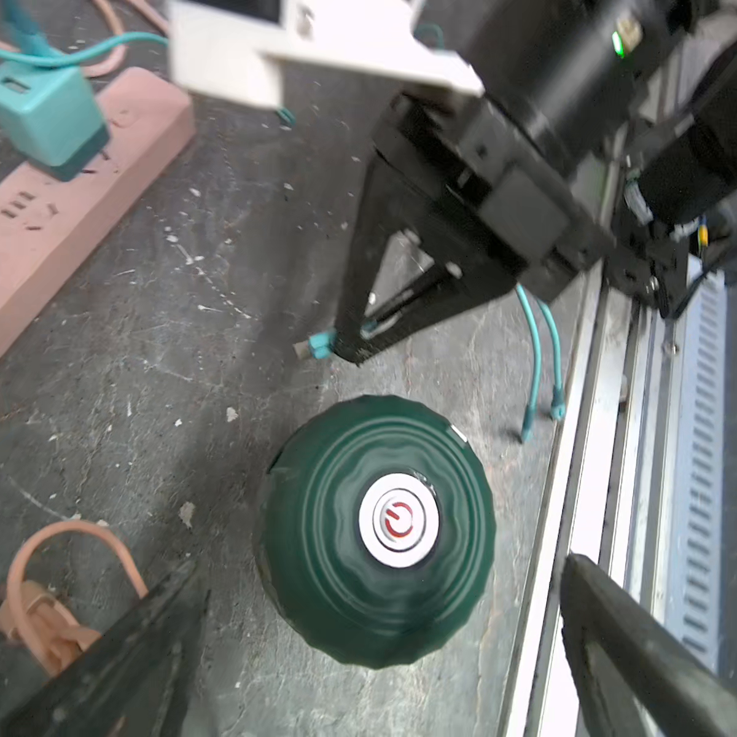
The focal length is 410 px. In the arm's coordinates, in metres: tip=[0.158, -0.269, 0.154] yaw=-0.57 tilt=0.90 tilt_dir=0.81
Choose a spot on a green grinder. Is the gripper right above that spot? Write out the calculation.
Green grinder: pixel (376, 530)
Spot straight below the gripper: (362, 577)
Error right in the image ≈ 0.004 m
Error up in the image ≈ 0.011 m
Image right, in the arm's axes = (cos(yaw), sin(yaw)) = (cos(-0.57), sin(-0.57)) = (0.842, -0.540)
Image up, in the arm's axes = (-sin(yaw), cos(yaw)) = (0.540, 0.842)
Move = error right × image right + error up × image up = 0.004 × (0.842, -0.540) + 0.011 × (0.540, 0.842) = (0.009, 0.007) m
New position = tip + move = (0.158, -0.269) + (0.009, 0.007) = (0.167, -0.262) m
Length of the move = √(0.009² + 0.007²) = 0.011 m
Lined up (within 0.02 m)? 0.011 < 0.02, so yes
